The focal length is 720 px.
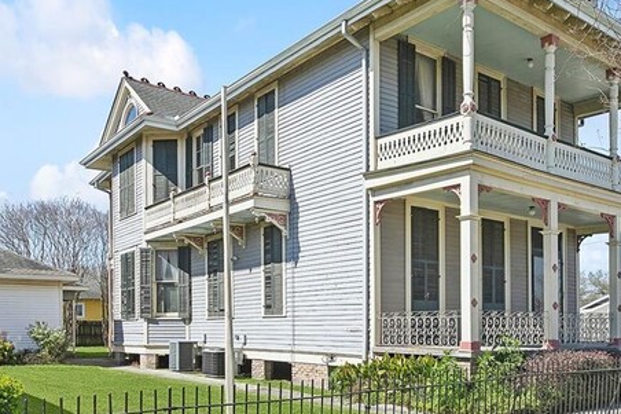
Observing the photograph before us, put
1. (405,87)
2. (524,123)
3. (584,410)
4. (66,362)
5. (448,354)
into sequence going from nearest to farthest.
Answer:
(584,410)
(448,354)
(405,87)
(524,123)
(66,362)

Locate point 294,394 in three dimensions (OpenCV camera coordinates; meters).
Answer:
(-0.30, 3.58, 13.81)

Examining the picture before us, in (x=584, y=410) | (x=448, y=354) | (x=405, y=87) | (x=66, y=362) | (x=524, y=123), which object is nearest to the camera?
(x=584, y=410)

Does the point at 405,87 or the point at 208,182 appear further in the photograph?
the point at 208,182

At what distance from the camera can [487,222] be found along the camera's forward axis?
17.5m

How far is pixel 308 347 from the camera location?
16.5 metres

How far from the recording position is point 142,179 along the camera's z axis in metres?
23.7

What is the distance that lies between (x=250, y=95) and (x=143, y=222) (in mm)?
6322

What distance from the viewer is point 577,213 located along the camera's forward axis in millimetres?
17959

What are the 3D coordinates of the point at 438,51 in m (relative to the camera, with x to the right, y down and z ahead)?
(2.96, -3.58, 16.43)

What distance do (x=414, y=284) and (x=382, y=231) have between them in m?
1.44

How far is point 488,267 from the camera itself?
57.0ft

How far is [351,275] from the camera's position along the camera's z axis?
15.4 meters

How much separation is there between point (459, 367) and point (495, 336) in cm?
193

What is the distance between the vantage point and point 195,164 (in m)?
22.4

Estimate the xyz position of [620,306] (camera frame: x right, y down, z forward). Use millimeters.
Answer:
(7105, 2270, 16194)

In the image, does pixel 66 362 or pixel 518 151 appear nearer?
pixel 518 151

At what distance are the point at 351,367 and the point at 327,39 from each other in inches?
282

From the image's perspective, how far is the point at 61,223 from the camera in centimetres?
6294

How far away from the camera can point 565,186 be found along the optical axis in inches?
589

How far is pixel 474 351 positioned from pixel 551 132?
5.07m

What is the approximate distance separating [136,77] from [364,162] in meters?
13.2

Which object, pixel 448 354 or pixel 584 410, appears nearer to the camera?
pixel 584 410
